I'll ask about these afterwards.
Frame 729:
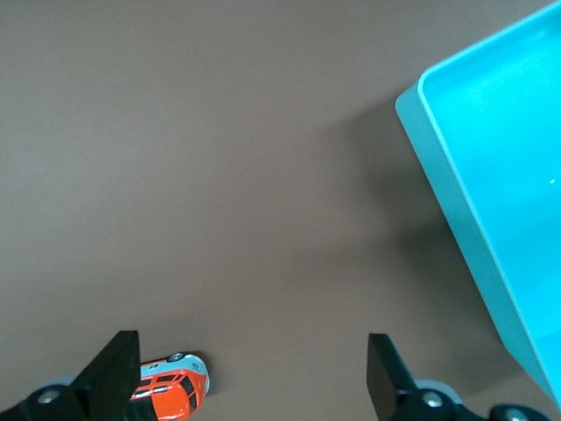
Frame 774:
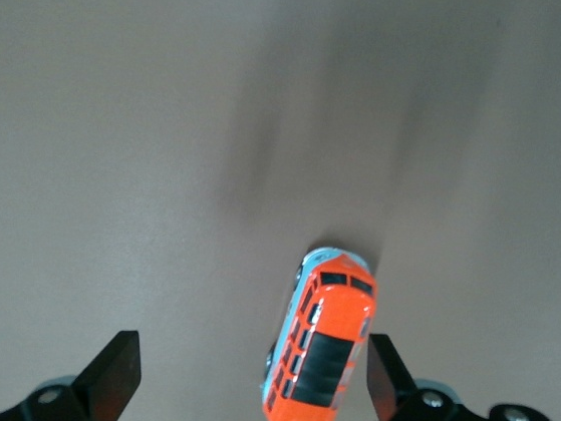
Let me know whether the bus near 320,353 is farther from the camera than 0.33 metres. no
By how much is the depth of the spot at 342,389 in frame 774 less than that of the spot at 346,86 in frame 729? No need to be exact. 0.12 metres
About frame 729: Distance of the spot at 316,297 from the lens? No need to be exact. about 0.41 metres
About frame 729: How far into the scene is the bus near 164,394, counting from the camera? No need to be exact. about 0.37 metres
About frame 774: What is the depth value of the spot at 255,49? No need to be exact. about 0.26 metres
